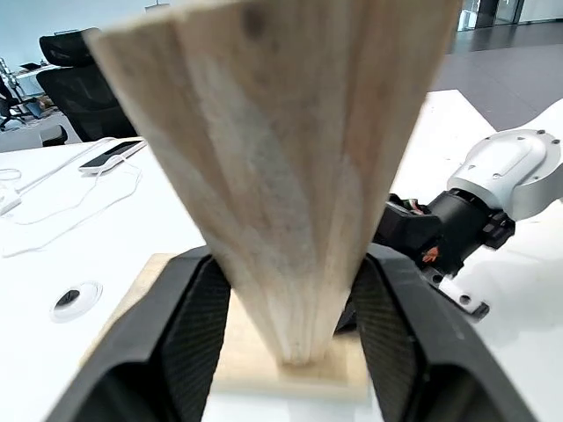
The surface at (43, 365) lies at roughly 217mm from the camera.
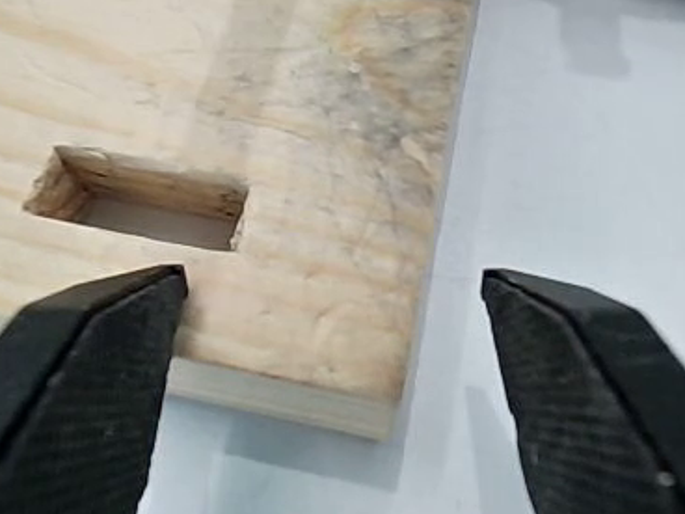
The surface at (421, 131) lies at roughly 114mm from the camera.
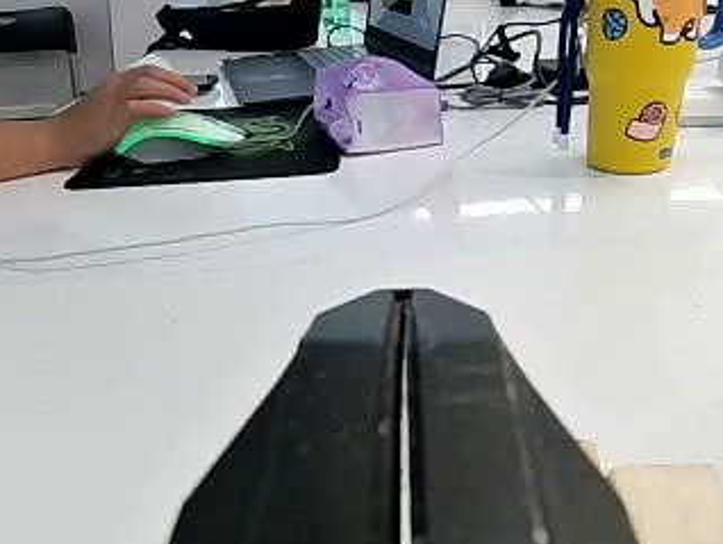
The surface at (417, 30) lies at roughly 920mm from the camera.
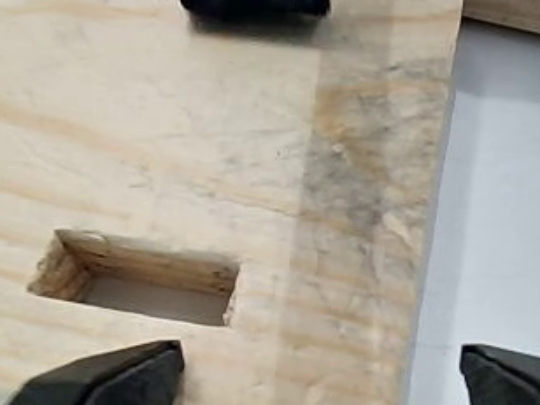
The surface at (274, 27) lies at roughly 151mm from the camera.
